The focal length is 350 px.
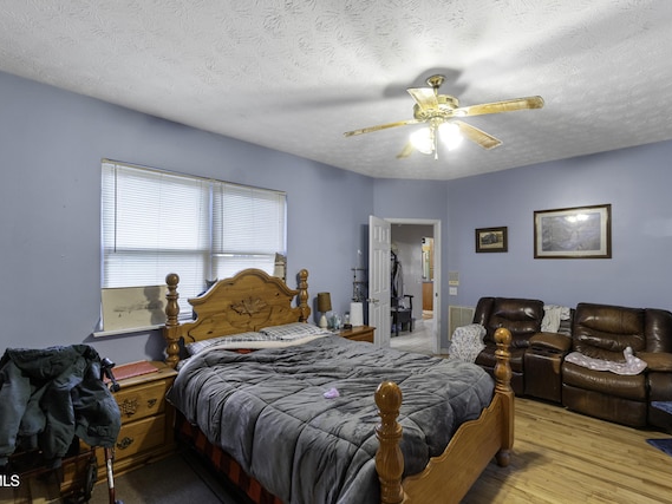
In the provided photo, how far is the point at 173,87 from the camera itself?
249 cm

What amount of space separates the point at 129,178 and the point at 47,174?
1.70 ft

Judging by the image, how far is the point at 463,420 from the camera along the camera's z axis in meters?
2.10

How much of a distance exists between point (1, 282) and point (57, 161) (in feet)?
2.96

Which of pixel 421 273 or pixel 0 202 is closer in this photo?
pixel 0 202

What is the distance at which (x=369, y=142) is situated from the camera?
3.63m

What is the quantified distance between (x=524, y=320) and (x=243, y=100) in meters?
3.96

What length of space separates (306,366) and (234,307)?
1.05m

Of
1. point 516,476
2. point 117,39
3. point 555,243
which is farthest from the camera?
point 555,243

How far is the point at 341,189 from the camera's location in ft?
15.3

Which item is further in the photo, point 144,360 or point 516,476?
point 144,360

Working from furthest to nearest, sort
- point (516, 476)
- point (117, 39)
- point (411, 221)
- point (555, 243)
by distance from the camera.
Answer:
point (411, 221) → point (555, 243) → point (516, 476) → point (117, 39)

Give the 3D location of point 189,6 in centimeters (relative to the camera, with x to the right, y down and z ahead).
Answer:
(-71, -120, 169)

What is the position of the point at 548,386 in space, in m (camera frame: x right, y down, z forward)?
(2.18, 1.38, 3.56)

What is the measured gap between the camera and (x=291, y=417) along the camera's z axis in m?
1.79

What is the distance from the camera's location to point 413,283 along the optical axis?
28.3 feet

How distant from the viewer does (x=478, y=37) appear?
6.24ft

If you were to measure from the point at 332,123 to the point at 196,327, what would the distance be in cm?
216

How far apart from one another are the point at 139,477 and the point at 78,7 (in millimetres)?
2826

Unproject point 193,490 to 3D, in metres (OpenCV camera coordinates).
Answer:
(-0.92, 1.54, 2.25)

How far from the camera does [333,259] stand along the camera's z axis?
4.52 meters

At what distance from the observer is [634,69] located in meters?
2.24
